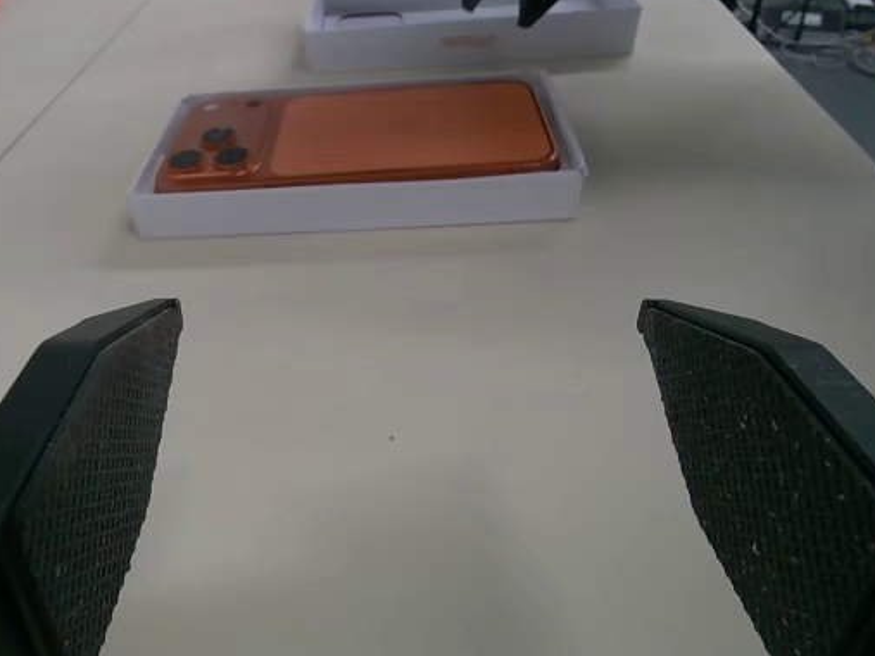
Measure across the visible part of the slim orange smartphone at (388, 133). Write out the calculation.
Real size ≈ 15.4 cm
Opposite edges: (171, 146), (548, 125)
Size in pixels = √((548 − 171)² + (146 − 125)²) = 378 px
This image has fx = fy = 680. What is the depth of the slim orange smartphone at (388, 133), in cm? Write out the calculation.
Distance from the camera = focal length × real size ÷ size in pixels = 680 × 15.4 ÷ 378 = 27.7 cm
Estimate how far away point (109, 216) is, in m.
0.286
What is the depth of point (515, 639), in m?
0.135
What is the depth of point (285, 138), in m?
0.282
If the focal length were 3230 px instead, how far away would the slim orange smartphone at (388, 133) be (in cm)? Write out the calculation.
Distance from the camera = focal length × real size ÷ size in pixels = 3230 × 15.4 ÷ 378 = 131.6 cm
